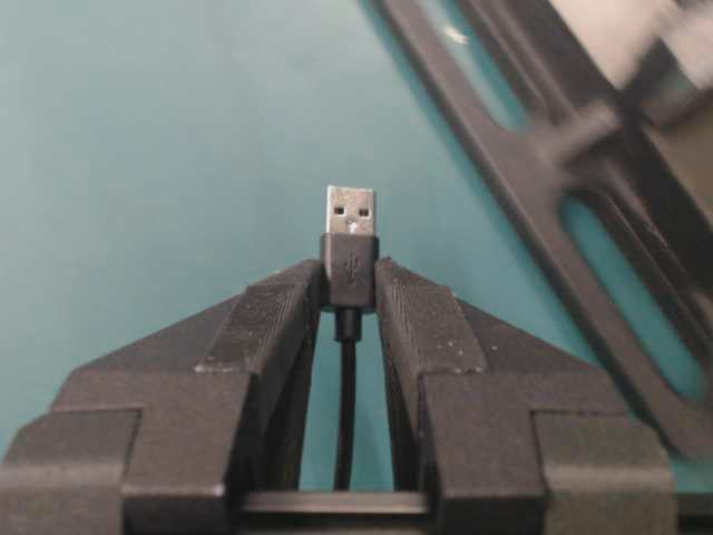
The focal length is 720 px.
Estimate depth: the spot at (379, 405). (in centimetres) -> 20.4 centimetres
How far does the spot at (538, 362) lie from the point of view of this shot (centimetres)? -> 9.4 centimetres
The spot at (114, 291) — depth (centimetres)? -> 20.4 centimetres
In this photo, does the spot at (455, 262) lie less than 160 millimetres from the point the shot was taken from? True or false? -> False
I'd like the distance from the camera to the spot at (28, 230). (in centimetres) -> 20.9 centimetres
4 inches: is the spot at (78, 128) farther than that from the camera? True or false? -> True
